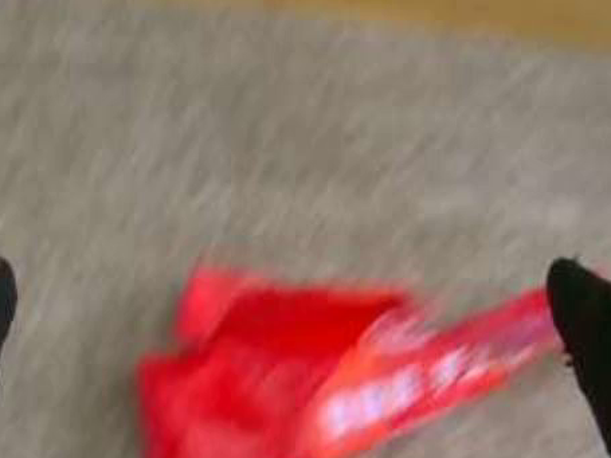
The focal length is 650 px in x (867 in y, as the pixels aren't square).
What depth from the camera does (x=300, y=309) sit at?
26.0 cm

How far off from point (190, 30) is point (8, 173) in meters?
0.121

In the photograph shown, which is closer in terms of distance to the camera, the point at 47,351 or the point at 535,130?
the point at 47,351

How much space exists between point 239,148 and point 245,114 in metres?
0.019

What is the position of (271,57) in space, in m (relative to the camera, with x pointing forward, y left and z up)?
(0.367, 0.020, 0.071)

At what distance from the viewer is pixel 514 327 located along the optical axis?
288 mm

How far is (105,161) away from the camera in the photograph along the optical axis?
301mm

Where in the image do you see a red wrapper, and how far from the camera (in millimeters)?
(298, 398), 240 millimeters

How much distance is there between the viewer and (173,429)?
23.1cm

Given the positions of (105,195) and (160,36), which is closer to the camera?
(105,195)

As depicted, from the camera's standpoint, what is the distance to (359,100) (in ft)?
1.223

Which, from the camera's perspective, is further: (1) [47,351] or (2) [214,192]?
(2) [214,192]

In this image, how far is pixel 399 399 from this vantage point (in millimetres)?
253

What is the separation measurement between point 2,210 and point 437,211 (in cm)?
21.4

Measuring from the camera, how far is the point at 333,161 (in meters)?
0.344

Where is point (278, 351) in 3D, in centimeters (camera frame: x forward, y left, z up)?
(24.8, 1.1, -3.5)

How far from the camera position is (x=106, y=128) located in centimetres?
31.0

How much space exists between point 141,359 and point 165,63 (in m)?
0.133
